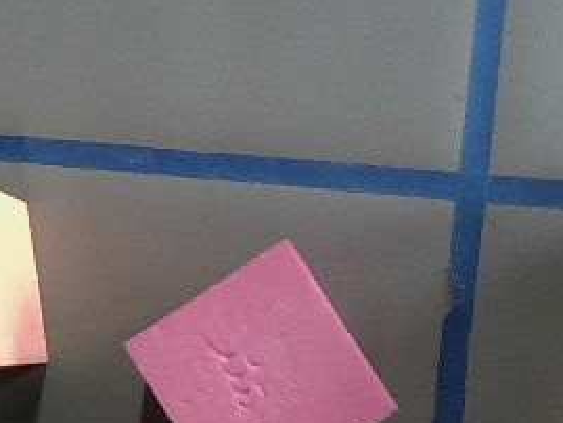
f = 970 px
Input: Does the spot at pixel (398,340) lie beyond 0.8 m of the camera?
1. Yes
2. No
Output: 2. No
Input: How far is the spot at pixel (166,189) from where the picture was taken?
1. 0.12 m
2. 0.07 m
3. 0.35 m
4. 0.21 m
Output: 3. 0.35 m
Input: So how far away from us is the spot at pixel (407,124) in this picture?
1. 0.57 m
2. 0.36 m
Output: 2. 0.36 m
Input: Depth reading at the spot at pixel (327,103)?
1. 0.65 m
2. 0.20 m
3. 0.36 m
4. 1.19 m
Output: 3. 0.36 m
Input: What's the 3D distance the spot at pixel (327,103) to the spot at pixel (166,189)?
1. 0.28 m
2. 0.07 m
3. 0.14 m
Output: 2. 0.07 m
